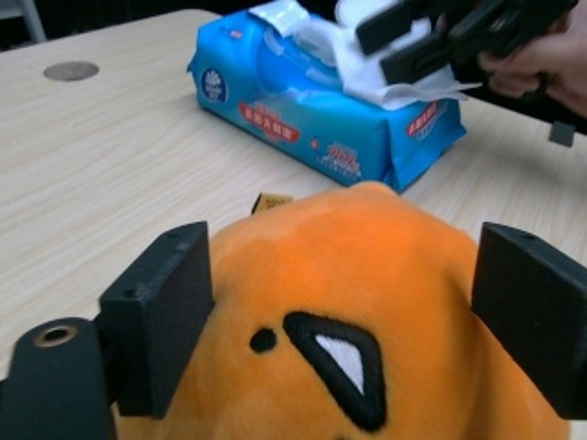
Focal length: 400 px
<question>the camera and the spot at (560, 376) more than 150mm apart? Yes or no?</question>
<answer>No</answer>
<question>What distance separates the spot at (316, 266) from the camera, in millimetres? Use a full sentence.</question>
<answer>Measured from the camera, the spot at (316, 266) is 113mm away.</answer>
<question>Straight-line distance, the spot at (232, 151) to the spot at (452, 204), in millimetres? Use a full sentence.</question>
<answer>Between the spot at (232, 151) and the spot at (452, 204), the distance is 172mm.</answer>
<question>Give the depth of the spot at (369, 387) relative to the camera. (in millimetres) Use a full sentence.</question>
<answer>The spot at (369, 387) lies at roughly 93mm from the camera.</answer>
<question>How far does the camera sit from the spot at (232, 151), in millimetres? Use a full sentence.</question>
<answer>Measured from the camera, the spot at (232, 151) is 315mm away.</answer>
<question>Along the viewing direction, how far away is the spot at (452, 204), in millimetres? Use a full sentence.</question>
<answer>Measured from the camera, the spot at (452, 204) is 285mm away.</answer>
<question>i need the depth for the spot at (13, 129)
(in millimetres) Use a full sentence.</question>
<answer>From where the picture was taken, the spot at (13, 129) is about 317mm away.</answer>
